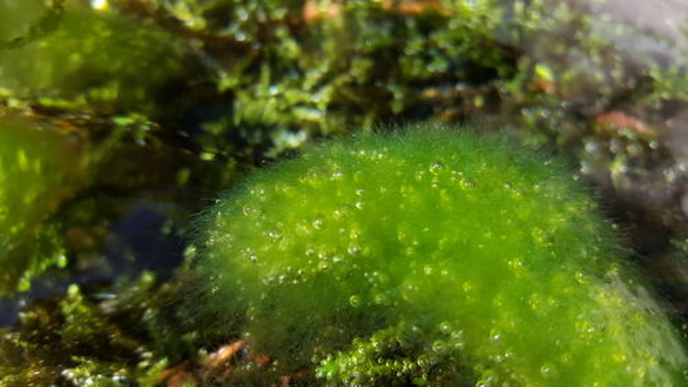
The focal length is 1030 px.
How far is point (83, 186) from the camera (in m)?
0.124
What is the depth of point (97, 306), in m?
0.119
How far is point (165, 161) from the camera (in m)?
0.130
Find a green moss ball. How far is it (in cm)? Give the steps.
Location: (432, 270)
Opposite edges: (205, 233), (659, 307)
Span in the image = √((659 - 205)² + (307 - 233)²) = 460 px
Physical span ≈ 5.0 cm
Depth = focal length · physical span / span in the image = 1030 · 5.0 / 460 = 11.2 cm
